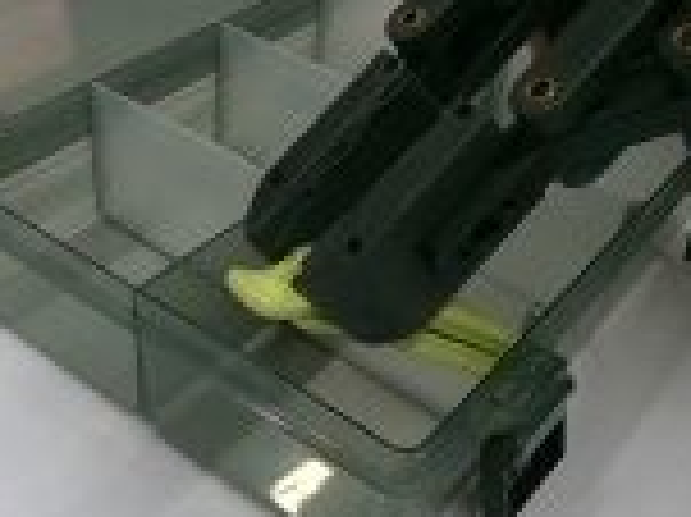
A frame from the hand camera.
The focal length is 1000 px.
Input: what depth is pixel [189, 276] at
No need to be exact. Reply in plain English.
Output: Measured from the camera, pixel [189, 276] is 0.20 m away.
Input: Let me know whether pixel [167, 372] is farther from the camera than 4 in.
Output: yes
